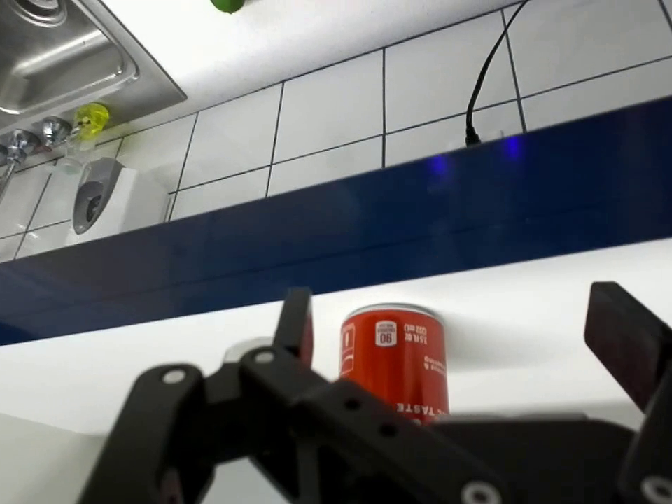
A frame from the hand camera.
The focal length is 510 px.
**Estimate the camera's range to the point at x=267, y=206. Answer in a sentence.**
Measured from the camera, the point at x=267, y=206 is 31.3 centimetres away.

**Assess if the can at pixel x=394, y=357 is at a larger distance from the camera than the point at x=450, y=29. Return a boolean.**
False

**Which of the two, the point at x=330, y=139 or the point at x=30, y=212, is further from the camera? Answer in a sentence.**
For the point at x=330, y=139 versus the point at x=30, y=212, the deeper object is the point at x=30, y=212.

